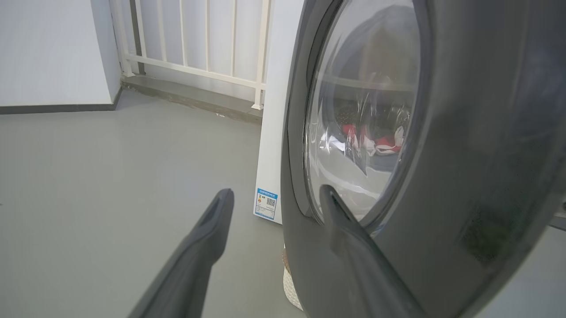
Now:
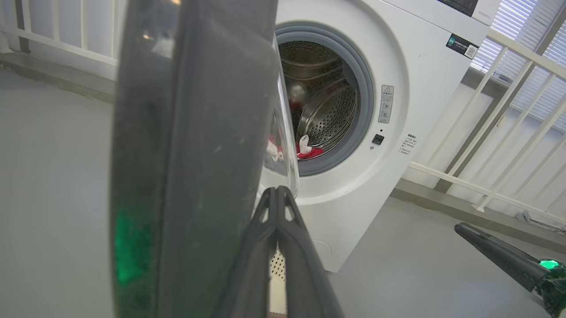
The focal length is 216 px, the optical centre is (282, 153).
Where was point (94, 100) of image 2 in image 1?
[192, 109]
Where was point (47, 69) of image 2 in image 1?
[156, 86]
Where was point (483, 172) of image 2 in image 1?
out of view
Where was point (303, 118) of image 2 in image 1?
[393, 108]
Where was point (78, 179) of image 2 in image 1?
[189, 175]
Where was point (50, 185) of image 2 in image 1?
[170, 181]
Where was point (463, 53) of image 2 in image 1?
out of view
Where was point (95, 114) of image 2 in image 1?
[194, 120]
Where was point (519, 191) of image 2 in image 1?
out of view
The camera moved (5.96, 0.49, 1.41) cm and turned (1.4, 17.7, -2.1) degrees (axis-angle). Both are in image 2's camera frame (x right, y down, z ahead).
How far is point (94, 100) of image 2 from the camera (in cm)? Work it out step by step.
Same point in image 1: (192, 109)
Lens distortion: too large to triangulate
Depth by eye ≈ 108.4 cm
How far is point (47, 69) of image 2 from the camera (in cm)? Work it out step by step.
Same point in image 1: (156, 86)
Lens distortion: too large to triangulate
Depth by eye ≈ 102.9 cm
